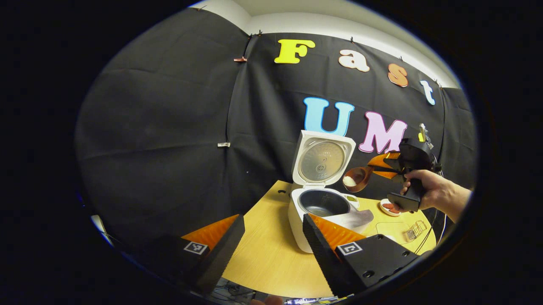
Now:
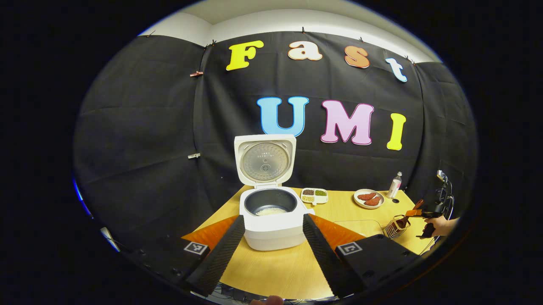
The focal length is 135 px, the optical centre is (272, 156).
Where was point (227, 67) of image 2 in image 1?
[276, 60]
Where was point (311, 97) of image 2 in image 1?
[356, 106]
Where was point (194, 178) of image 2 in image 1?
[218, 169]
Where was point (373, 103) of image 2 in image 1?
[406, 120]
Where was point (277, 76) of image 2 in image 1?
[326, 79]
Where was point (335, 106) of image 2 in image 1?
[376, 118]
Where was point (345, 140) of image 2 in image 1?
[379, 151]
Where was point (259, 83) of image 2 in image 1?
[309, 82]
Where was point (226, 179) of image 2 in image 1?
[251, 175]
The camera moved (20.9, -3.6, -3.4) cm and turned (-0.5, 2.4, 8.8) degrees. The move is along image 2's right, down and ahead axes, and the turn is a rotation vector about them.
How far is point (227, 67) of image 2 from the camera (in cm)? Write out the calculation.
Match in image 1: (276, 60)
Lens distortion: too large to triangulate
Depth ≈ 77.6 cm
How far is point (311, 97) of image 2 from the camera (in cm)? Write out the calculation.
Match in image 1: (356, 106)
Lens distortion: too large to triangulate
Depth ≈ 74.3 cm
